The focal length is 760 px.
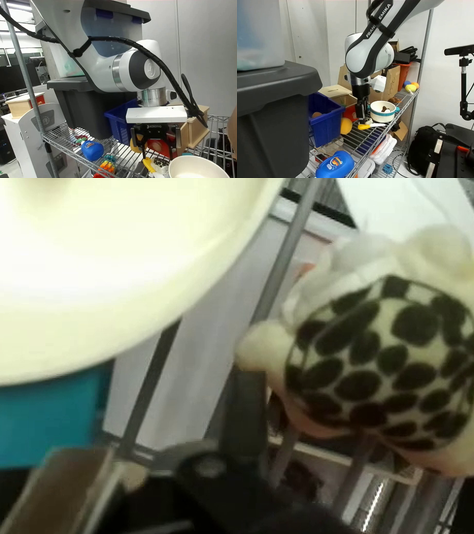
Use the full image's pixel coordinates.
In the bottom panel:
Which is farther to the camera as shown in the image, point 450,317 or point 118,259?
point 118,259

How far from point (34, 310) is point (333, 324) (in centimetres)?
7.0

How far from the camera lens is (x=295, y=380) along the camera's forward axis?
0.572ft

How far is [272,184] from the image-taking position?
0.139 m

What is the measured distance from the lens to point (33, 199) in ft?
0.617

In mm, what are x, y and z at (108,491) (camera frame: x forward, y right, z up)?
(115, -19, -20)

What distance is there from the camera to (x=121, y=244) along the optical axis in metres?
0.186

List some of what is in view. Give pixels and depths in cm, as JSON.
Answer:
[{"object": "cream pot", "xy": [187, 217], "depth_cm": 17.9}, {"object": "white plush toy", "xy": [382, 355], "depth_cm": 16.3}]

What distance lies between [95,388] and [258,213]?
0.153 feet

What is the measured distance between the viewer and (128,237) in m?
0.186

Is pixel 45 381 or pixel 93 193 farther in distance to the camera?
pixel 93 193

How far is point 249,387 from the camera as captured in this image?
0.150 m

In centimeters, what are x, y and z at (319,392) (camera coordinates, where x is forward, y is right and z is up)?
(17.2, 1.9, -0.8)

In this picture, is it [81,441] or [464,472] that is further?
[464,472]

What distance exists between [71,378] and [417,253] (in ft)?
0.251

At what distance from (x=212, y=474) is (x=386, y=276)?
2.67 inches

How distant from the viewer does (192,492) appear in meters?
0.114

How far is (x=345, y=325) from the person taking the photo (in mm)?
164
